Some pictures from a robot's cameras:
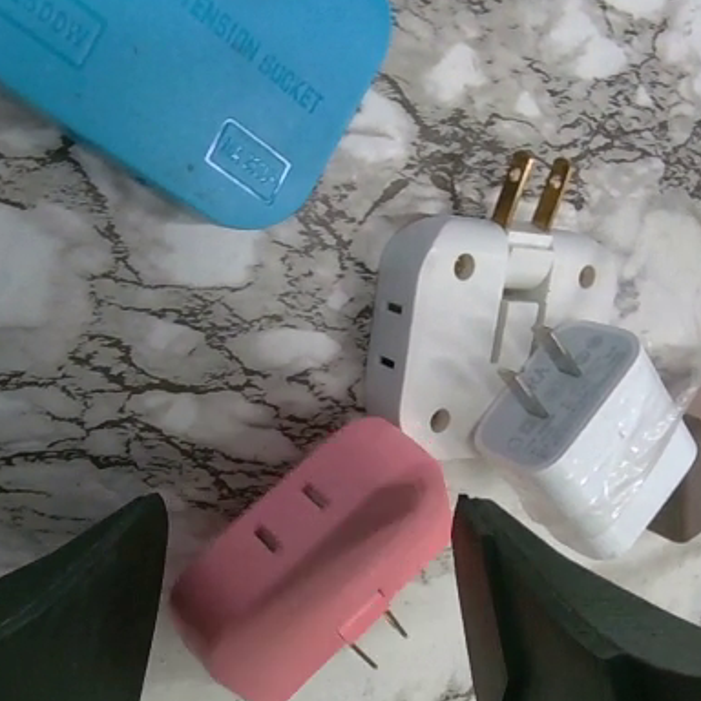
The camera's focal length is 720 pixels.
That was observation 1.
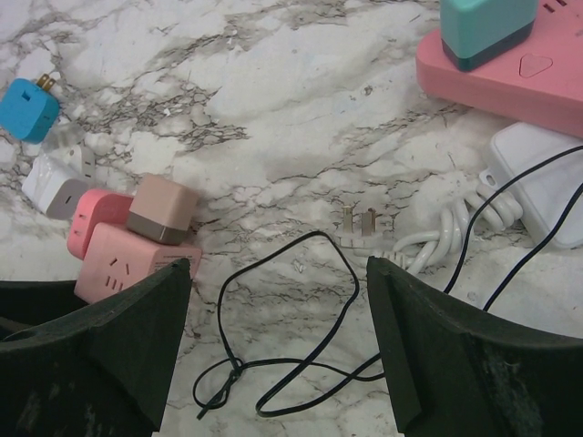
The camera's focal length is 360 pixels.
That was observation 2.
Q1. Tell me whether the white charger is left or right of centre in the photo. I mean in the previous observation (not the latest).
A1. right

